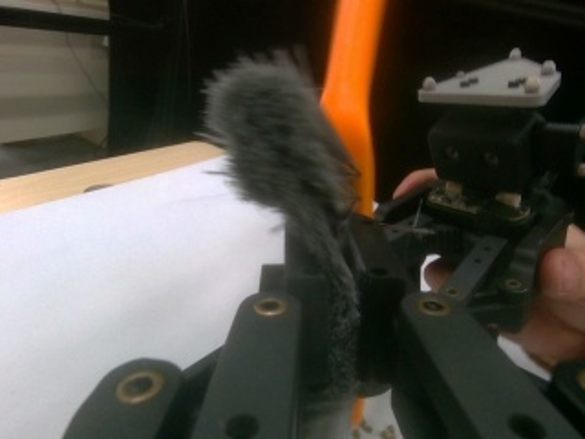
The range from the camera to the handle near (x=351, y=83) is 4.5 inches.
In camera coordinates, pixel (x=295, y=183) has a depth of 3.5 inches.
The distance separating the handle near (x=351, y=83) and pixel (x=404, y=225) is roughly 3.6 inches.
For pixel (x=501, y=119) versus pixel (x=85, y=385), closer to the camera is pixel (x=501, y=119).
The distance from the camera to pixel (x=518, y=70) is 6.9 inches.
